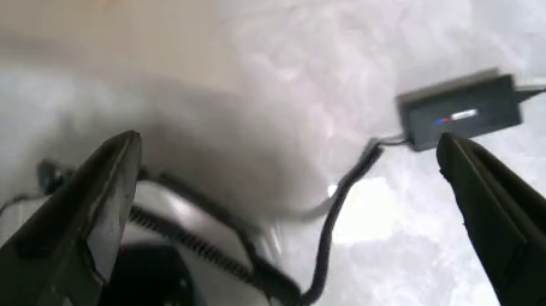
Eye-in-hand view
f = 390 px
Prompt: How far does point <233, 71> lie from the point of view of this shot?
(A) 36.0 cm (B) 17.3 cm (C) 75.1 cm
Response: (C)

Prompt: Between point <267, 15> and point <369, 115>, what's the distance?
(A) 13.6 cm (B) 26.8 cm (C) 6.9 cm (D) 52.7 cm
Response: (B)

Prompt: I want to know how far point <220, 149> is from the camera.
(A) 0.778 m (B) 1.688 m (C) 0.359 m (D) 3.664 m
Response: (A)

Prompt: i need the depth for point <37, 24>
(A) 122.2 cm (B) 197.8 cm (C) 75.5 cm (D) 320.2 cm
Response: (C)

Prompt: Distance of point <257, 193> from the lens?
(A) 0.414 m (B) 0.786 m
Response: (B)

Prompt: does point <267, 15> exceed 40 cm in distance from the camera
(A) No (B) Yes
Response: (B)

